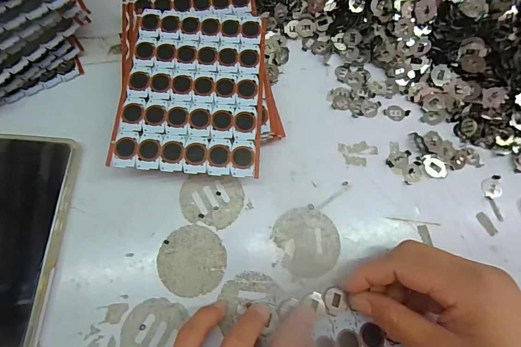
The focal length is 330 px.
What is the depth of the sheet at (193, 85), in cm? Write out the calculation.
Edge pixels: (200, 0), (199, 173)
Actual span ≈ 15.1 cm
Apparent span = √((200 - 199)² + (173 - 0)²) = 173 px
Distance from the camera = focal length · actual span / apparent span = 330 · 15.1 / 173 = 28.8 cm
